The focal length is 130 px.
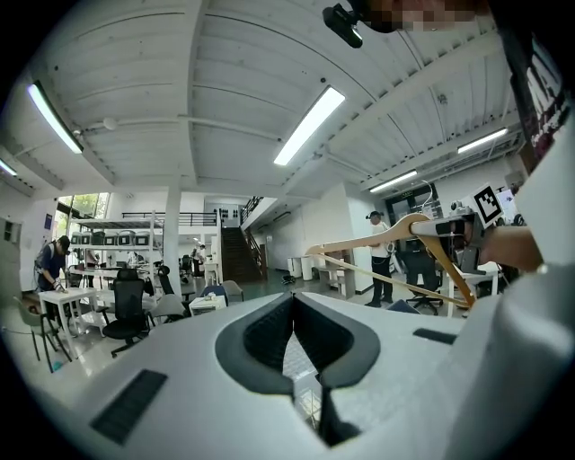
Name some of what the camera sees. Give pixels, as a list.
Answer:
- hanger (386,243)

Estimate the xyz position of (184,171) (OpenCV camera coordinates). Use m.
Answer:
(-2.026, -1.089, 2.098)

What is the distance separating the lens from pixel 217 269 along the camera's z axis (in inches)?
152.86

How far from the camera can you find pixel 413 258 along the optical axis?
4.935 feet

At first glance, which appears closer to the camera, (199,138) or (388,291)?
(199,138)

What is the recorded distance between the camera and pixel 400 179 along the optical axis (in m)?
2.324

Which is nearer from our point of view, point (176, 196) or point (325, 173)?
point (176, 196)

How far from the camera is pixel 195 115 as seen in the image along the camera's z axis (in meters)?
1.124

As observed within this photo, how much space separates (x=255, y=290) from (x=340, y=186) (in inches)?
134.99

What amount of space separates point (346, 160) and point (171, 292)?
155.31 inches

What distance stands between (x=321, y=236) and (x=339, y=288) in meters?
1.541

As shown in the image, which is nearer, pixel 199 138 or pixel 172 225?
pixel 199 138

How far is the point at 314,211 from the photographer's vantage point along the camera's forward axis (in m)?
4.087

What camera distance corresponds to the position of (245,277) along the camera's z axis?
14.611 ft

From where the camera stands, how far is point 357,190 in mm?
3448

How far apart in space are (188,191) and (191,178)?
1.436 feet

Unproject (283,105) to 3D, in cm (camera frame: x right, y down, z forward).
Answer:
(-7.9, -142.0, 125.2)

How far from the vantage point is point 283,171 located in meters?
2.673
